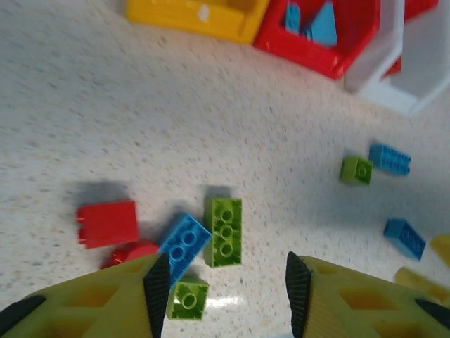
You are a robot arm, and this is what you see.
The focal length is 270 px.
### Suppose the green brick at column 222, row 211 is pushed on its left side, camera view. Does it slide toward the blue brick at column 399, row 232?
Yes

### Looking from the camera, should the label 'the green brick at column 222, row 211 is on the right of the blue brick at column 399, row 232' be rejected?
Yes

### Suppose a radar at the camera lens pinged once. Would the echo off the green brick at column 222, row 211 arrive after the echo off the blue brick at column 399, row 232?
No

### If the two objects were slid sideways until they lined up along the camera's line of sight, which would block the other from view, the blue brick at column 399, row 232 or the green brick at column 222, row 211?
The green brick

